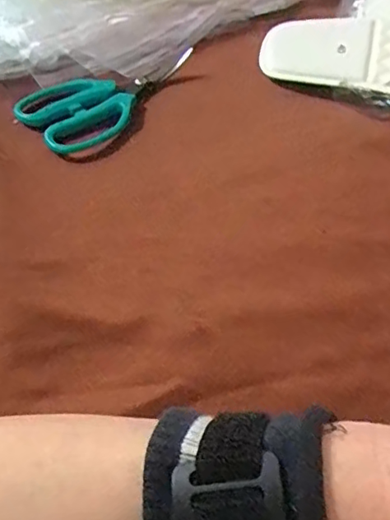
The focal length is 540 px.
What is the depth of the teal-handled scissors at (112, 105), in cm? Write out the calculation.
Edge pixels: (12, 112), (188, 58)
True span across the line of sight: about 14.7 cm
Span in pixels = sqrt((188 - 12)^2 + (112 - 58)^2) = 184 px
Distance from the camera = focal length * true span / span in pixels = 540 * 14.7 / 184 = 43.1 cm
